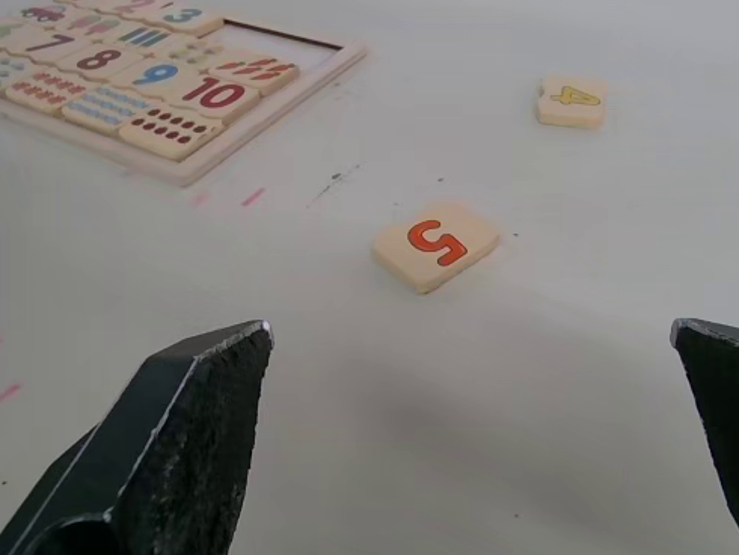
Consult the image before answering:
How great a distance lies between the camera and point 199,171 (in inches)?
9.15

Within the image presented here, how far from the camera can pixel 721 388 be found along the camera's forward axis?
82 millimetres

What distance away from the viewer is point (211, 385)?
7.8cm

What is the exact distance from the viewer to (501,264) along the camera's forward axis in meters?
0.185

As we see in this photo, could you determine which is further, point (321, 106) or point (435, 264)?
point (321, 106)

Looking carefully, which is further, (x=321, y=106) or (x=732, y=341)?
(x=321, y=106)

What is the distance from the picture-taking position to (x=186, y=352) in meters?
0.079

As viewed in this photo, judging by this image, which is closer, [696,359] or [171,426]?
[171,426]

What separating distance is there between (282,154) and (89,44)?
15.0cm

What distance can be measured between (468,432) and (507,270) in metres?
0.063

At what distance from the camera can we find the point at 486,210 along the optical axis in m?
0.206

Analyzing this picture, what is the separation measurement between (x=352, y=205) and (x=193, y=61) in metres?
0.138

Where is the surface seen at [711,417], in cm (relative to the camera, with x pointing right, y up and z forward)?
(5.2, -2.1, 8.5)

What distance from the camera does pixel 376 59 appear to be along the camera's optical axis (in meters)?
0.295

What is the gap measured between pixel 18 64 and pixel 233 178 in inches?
6.12

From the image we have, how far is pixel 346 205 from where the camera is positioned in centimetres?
21.3

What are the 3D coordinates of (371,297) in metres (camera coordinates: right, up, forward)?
(0.001, -0.006, 0.179)

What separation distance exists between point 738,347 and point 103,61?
1.012 ft

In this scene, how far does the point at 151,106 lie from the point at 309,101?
68 millimetres

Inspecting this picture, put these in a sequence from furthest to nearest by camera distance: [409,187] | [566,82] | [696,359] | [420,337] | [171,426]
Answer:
[566,82] → [409,187] → [420,337] → [696,359] → [171,426]

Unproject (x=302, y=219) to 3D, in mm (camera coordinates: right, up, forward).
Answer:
(-23, 20, 209)

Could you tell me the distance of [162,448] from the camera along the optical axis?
0.212 ft

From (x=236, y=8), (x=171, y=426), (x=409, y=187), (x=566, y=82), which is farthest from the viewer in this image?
(x=236, y=8)
